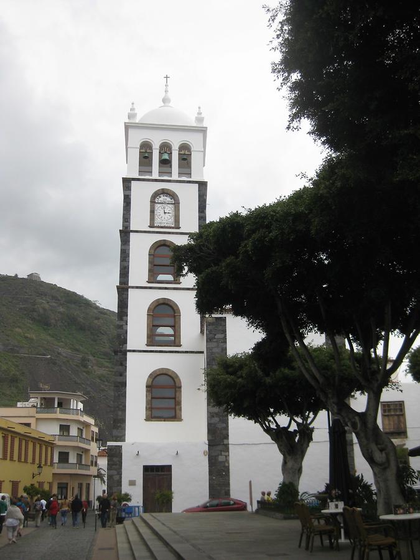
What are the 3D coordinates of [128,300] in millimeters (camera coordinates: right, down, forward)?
(-4114, 1021, 30453)

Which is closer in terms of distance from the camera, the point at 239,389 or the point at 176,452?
the point at 239,389

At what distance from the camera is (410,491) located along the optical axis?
12.9m

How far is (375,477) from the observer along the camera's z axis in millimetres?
12195

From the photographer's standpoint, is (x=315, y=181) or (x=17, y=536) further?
(x=17, y=536)

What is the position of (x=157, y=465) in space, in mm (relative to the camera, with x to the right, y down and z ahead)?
(-2405, 8518, 27766)

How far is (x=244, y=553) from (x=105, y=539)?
347 inches

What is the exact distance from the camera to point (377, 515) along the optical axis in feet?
40.7

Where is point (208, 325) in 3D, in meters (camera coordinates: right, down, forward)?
(-0.06, 2.23, 29.44)

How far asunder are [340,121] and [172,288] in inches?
872

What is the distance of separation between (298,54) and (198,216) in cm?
2321

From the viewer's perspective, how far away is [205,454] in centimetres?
2788

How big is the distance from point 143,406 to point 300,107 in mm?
21377

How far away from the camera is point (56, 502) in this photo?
26.3 metres

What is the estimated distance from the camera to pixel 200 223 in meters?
32.3

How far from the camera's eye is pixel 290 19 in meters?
9.31

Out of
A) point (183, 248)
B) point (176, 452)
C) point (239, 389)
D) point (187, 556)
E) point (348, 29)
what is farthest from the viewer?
point (176, 452)

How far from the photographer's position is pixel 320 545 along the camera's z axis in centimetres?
1204

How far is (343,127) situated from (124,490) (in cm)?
2225

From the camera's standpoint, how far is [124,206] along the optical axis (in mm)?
32312

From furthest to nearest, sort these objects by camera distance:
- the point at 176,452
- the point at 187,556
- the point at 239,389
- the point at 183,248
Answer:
the point at 176,452, the point at 239,389, the point at 183,248, the point at 187,556

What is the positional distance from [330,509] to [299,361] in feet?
10.9

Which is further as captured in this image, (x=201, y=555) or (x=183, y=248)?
(x=183, y=248)
